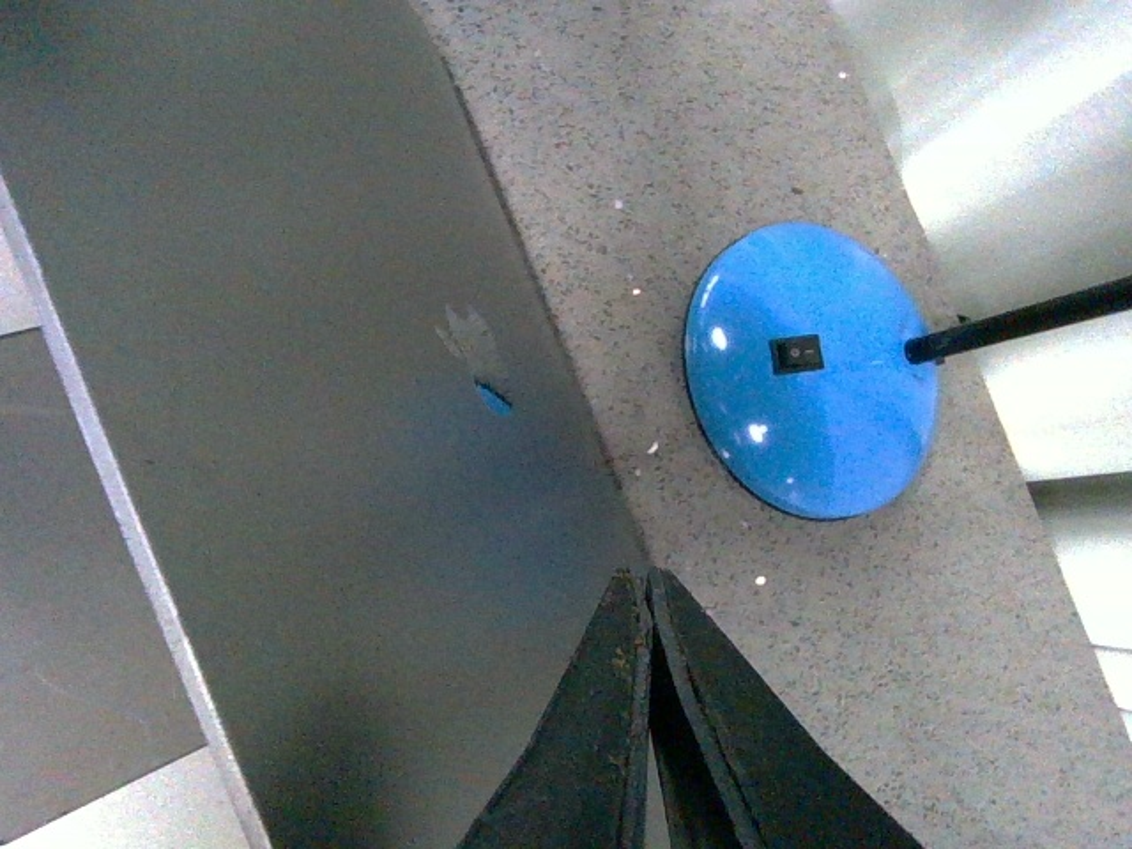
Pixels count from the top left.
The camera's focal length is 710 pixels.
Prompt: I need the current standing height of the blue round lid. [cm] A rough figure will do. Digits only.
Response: 4

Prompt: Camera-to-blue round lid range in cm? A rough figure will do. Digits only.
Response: 30

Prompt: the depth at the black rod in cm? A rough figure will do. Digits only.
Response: 31

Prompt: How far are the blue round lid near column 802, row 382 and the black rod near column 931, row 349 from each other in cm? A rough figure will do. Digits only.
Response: 6

